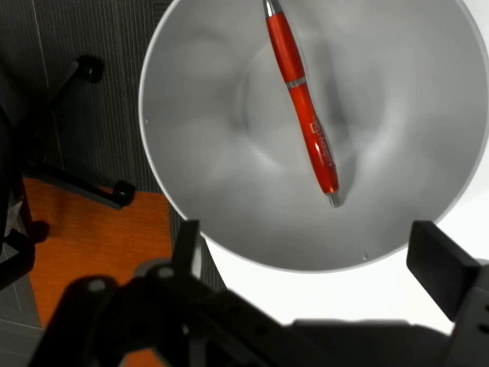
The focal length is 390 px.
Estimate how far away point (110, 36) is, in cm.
98.8
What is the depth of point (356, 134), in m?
0.255
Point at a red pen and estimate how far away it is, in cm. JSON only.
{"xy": [316, 138], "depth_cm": 24.2}
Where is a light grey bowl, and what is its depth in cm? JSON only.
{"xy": [201, 142], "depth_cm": 25.1}
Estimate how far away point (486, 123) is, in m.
0.183
